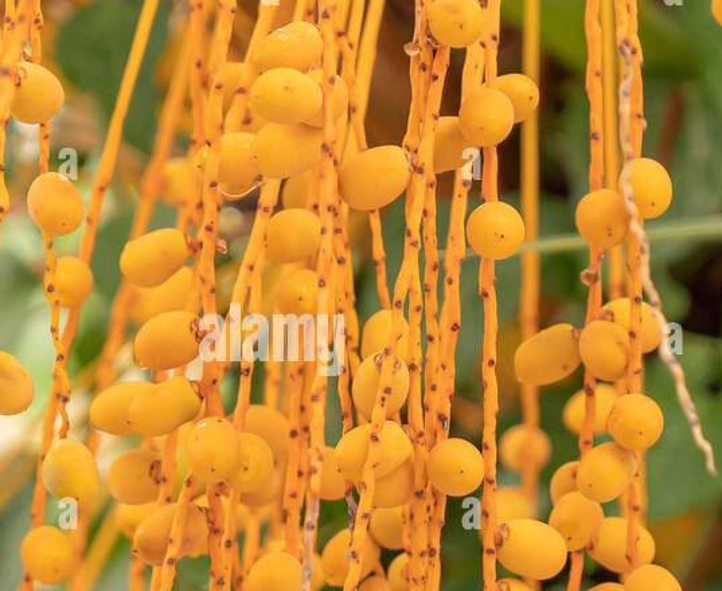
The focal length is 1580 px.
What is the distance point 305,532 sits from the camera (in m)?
0.31

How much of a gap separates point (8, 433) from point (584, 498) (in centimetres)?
122

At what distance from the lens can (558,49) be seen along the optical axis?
70 centimetres

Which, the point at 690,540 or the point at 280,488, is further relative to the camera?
the point at 690,540

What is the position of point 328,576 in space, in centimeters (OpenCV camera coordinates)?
(-1, 7, 37)

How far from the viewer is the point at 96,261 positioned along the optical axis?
28.5 inches

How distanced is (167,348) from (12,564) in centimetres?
50

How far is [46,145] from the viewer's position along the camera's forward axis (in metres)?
0.35

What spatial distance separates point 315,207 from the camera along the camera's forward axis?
0.36 m

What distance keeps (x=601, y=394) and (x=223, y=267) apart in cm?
35

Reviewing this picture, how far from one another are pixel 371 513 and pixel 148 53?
0.41 meters

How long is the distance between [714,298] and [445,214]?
0.16m

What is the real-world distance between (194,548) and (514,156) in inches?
17.2

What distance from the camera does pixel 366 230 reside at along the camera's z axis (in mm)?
733

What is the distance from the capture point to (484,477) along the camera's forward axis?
34 cm

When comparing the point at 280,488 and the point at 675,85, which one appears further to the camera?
the point at 675,85

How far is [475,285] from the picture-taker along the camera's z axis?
65 centimetres

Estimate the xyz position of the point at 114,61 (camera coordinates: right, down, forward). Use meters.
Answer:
(-0.12, -0.11, 0.74)

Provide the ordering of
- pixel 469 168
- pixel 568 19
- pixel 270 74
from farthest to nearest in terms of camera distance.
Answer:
pixel 568 19 > pixel 469 168 > pixel 270 74

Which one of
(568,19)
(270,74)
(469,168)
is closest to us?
(270,74)

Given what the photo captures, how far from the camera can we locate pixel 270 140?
0.33 metres

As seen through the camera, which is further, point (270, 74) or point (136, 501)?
point (136, 501)

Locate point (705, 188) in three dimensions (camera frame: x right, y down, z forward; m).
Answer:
(0.15, -0.05, 0.70)
